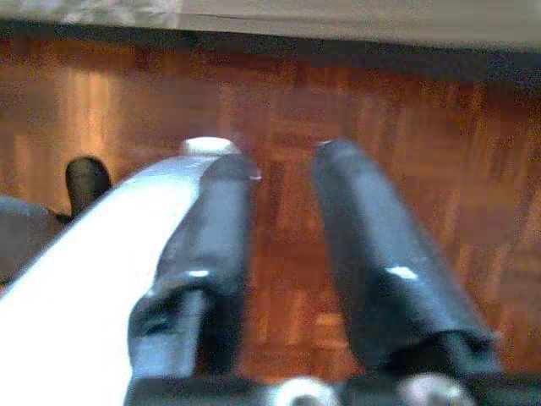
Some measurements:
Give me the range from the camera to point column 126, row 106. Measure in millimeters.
608 millimetres.
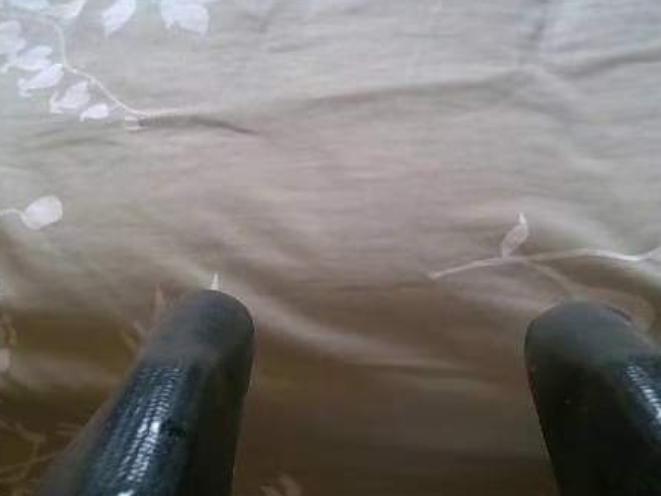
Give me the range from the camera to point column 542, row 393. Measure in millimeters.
94 millimetres.
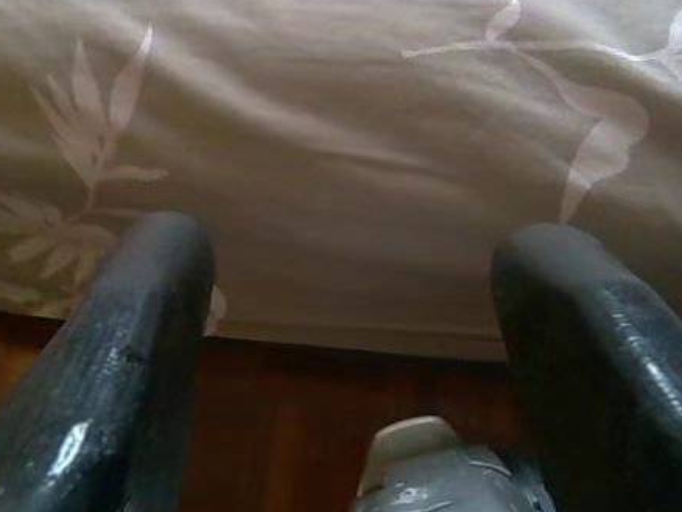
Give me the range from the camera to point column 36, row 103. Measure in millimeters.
245 millimetres.
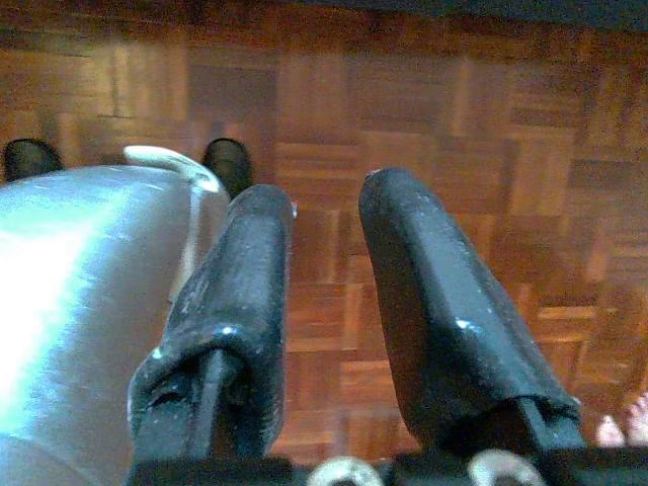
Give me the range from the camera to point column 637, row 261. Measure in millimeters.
835 millimetres.
